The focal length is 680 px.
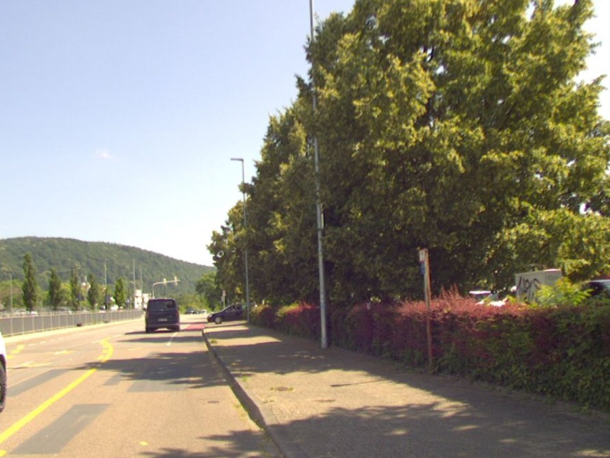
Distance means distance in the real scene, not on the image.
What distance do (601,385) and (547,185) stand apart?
31.8ft

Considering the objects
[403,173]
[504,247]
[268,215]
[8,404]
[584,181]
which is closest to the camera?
[8,404]

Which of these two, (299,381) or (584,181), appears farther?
(584,181)

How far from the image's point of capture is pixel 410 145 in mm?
15276

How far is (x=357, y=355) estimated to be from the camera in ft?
50.0

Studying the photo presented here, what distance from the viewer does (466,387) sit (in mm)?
9147

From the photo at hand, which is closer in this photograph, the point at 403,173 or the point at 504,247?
the point at 504,247

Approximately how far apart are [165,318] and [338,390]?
92.1ft

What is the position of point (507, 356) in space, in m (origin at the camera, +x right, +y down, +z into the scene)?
(2.67, 1.65, 9.01)

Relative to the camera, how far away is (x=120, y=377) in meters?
13.8

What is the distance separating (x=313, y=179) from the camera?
18.2m

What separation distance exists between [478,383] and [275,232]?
19293 millimetres

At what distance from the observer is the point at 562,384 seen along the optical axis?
795 centimetres

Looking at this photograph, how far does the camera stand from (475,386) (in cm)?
922

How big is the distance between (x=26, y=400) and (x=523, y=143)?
1113 cm

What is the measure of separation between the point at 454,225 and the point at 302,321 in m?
7.62

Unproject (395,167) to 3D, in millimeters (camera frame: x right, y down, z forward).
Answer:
(2015, -1328, 15553)

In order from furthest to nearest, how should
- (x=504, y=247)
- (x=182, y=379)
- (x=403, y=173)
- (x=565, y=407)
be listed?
(x=403, y=173), (x=504, y=247), (x=182, y=379), (x=565, y=407)

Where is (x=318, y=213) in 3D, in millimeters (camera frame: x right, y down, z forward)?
(355, -404, 18670)

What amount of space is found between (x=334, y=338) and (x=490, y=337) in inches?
348

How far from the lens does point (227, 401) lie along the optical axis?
1012 centimetres

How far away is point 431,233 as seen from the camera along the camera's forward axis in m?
14.5

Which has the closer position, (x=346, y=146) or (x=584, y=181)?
(x=346, y=146)
